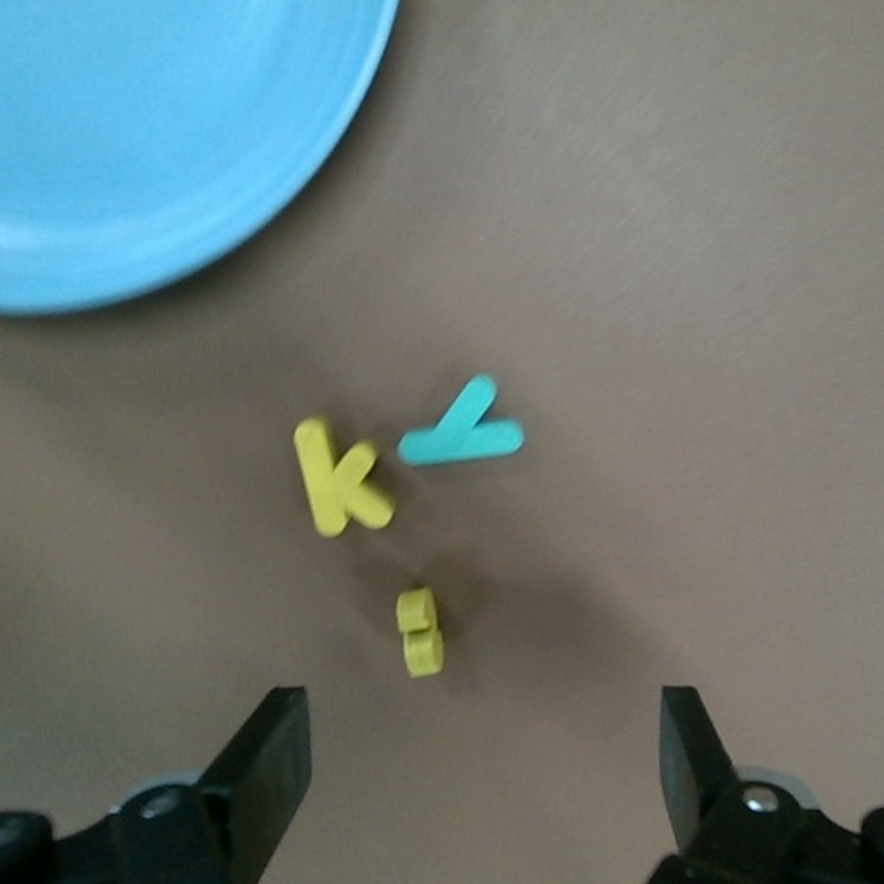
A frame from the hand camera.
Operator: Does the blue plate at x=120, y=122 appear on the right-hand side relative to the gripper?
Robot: no
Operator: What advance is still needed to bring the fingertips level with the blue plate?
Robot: Looks like 0.039 m.
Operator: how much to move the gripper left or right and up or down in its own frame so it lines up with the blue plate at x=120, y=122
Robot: Move the gripper 0.097 m left and 0.142 m up.
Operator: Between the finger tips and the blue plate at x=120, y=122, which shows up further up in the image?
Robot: In the image, the blue plate at x=120, y=122 appears further up.
